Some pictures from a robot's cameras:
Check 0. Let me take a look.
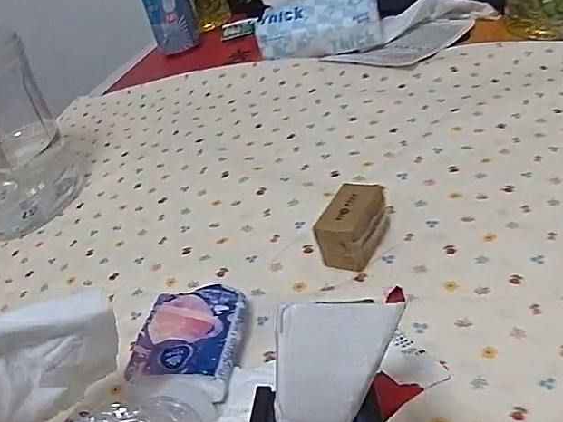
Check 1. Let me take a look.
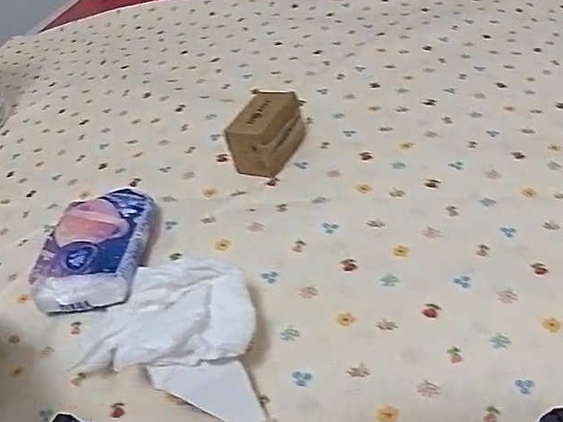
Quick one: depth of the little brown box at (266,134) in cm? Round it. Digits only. 31
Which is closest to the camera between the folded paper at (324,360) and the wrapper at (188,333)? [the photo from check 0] folded paper
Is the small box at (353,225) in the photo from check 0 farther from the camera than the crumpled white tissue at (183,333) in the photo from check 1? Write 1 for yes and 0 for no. 1
